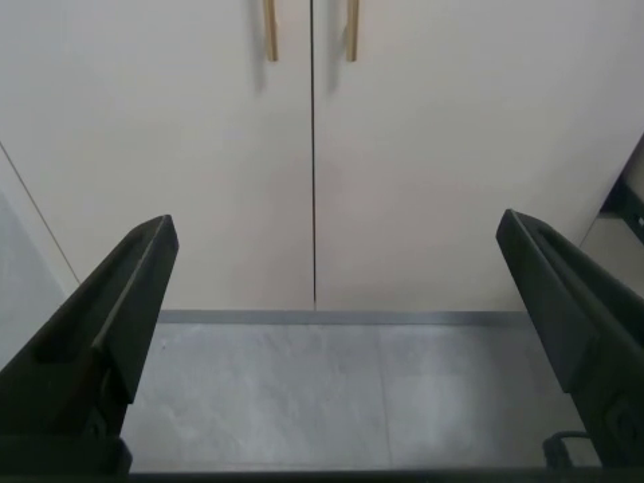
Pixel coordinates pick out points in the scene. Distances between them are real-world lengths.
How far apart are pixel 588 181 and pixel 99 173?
0.670m

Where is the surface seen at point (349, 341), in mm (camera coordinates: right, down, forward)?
(57, 211, 927)

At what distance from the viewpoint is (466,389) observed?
0.836m

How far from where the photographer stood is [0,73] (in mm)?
493

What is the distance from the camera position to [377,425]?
30.96 inches

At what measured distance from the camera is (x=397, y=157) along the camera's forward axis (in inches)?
22.66

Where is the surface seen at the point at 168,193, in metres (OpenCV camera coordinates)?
(-0.220, -0.068, 0.618)

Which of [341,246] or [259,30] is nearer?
[259,30]

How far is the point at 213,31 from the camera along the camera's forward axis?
0.462 metres

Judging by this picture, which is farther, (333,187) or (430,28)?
(333,187)

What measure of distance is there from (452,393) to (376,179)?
0.472m

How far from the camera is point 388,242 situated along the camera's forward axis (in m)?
0.686

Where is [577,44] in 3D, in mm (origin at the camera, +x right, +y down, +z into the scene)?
(273, -211, 476)

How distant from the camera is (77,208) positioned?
640mm

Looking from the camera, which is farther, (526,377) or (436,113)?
(526,377)

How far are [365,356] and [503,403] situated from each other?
270 millimetres

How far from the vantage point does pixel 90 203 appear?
63.1 cm

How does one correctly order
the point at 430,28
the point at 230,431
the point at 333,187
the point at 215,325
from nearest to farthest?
the point at 430,28 → the point at 333,187 → the point at 230,431 → the point at 215,325

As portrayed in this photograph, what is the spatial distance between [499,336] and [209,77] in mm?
766

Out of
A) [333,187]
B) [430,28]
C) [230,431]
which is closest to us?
[430,28]

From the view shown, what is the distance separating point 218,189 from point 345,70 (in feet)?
0.796

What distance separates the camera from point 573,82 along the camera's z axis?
505 millimetres

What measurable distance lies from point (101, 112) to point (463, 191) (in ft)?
1.588
